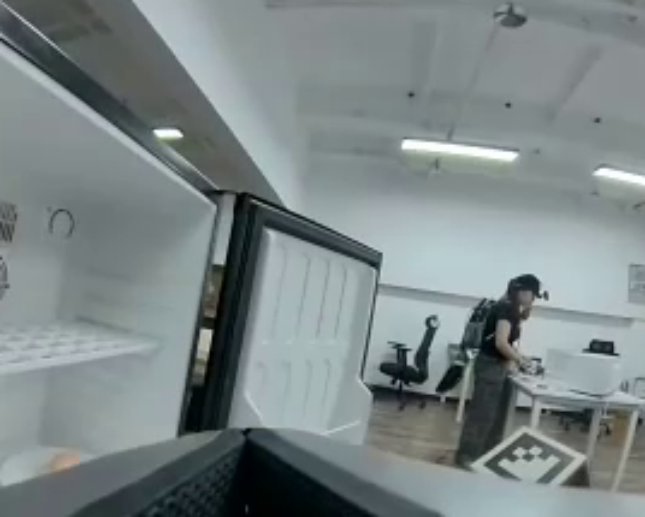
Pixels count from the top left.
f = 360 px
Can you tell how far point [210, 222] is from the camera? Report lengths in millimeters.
About 467 millimeters.

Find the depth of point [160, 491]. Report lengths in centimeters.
It's 6.6 centimeters away.

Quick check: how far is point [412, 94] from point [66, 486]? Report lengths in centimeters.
Close to 432.8 centimeters.

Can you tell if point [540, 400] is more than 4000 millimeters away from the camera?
No

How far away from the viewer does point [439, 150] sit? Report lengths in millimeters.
Point [439, 150] sits about 3794 millimeters away.

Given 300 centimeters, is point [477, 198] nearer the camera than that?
No

